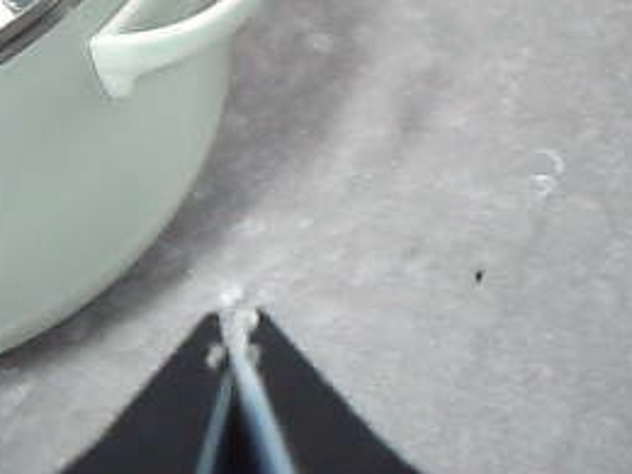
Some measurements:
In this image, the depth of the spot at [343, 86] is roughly 0.440 m.
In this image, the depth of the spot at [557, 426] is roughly 0.353 m.
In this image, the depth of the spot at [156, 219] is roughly 0.367 m.
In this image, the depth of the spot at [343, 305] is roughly 0.384 m.
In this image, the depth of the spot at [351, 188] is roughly 0.412 m.
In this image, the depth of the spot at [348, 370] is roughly 0.369 m.
